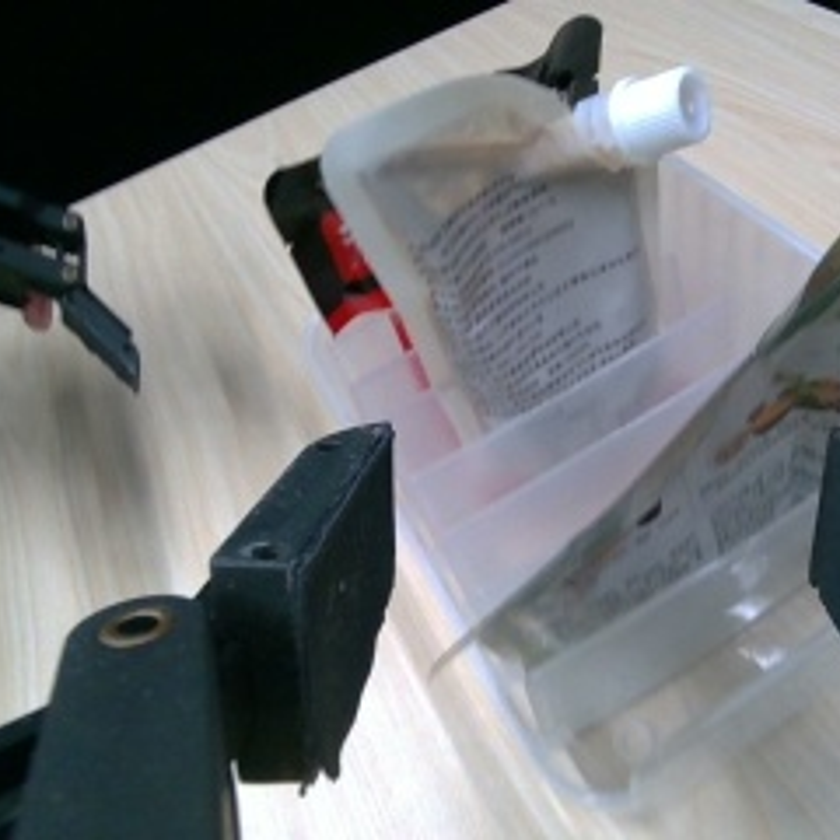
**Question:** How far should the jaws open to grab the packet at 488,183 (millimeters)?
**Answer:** about 89 millimeters

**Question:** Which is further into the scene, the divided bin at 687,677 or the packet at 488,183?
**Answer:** the divided bin

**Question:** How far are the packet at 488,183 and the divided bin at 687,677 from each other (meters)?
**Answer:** about 0.163 meters

